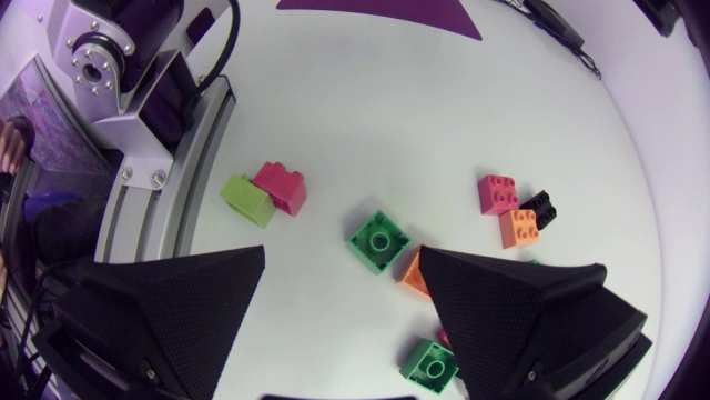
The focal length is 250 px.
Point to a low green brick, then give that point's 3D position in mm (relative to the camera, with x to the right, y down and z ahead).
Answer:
(428, 361), at (57, 118, 135)

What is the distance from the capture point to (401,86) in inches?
10.07

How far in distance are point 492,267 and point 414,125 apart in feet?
0.63

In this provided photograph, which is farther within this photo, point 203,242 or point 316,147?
point 316,147

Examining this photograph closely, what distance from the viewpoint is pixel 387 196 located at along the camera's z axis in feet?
0.66

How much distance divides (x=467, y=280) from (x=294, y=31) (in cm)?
34.2

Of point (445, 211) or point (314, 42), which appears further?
point (314, 42)

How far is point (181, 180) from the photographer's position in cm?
15.5

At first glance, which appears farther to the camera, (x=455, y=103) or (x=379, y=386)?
(x=455, y=103)

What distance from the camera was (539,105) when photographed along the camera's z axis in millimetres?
279

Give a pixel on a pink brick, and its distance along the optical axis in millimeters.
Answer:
(281, 186), 165 millimeters

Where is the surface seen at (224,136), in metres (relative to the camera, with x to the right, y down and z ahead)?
(-0.113, -0.048, 0.215)

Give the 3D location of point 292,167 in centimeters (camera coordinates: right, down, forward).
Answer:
(-4.4, -1.7, 20.6)

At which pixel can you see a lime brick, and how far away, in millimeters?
(246,200), 158 millimeters

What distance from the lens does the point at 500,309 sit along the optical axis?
0.05 meters

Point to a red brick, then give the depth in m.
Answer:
(496, 191), 0.188 m

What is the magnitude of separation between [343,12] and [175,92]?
29.2 centimetres

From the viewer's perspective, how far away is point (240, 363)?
0.14 meters

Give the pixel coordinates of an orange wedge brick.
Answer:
(414, 272)

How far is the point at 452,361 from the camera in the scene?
0.451ft

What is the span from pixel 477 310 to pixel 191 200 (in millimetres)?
196

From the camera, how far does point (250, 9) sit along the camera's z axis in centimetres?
32.2

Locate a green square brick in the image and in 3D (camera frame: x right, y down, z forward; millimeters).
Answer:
(378, 240), at (23, 36, 169)
